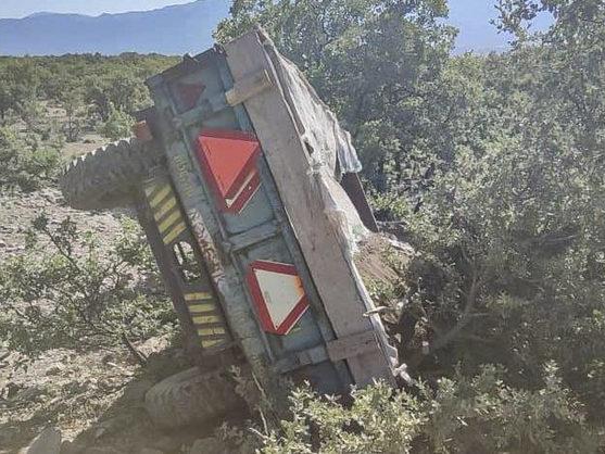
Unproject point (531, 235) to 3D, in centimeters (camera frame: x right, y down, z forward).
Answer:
(163, 6, 444)

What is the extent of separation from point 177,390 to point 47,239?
8.96m

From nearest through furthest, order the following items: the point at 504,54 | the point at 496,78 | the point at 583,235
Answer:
the point at 583,235 < the point at 504,54 < the point at 496,78

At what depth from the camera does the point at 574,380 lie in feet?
13.9

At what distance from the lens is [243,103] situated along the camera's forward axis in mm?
4249

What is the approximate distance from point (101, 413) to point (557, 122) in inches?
180

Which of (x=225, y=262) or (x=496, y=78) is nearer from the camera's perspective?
(x=225, y=262)

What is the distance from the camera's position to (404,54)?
10633mm

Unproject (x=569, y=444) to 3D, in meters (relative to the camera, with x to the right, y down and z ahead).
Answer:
(1.56, 1.27, 3.66)

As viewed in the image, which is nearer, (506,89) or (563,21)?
(563,21)

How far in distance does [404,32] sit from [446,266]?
6.92 meters

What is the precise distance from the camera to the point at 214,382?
4.84 metres

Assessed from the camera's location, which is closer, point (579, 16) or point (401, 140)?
point (579, 16)

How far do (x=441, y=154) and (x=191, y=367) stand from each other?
6.20 meters

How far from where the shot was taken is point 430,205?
5171mm

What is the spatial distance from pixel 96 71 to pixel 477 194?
118 feet

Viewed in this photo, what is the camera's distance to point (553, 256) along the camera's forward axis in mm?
4304

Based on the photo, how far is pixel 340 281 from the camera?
14.0 ft

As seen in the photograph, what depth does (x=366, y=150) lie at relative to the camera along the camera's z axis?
31.3 feet

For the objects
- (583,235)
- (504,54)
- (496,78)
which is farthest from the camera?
(496,78)

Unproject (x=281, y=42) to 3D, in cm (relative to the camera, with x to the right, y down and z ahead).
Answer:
(-39, -344, 1165)

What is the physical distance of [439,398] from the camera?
360 cm

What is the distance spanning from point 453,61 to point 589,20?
7.34 m
